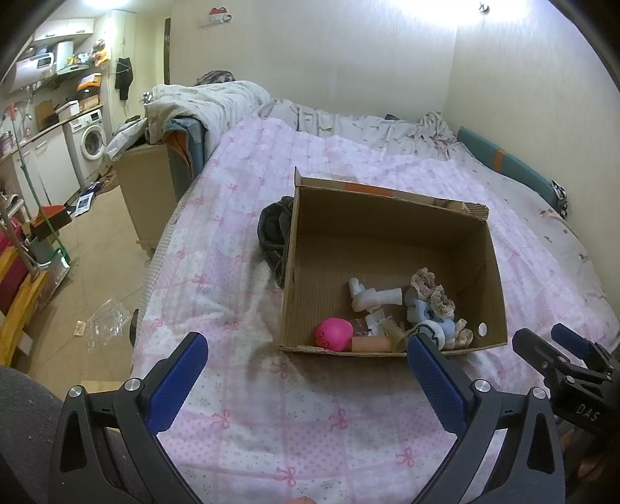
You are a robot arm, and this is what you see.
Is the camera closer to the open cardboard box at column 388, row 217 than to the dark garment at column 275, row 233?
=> yep
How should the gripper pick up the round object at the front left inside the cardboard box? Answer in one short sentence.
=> Lower the open jaws around its sides and close them gently so it doesn't roll or slip away.
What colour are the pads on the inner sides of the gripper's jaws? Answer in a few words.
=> Dark blue
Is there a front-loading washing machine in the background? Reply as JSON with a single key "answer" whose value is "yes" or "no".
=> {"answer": "yes"}
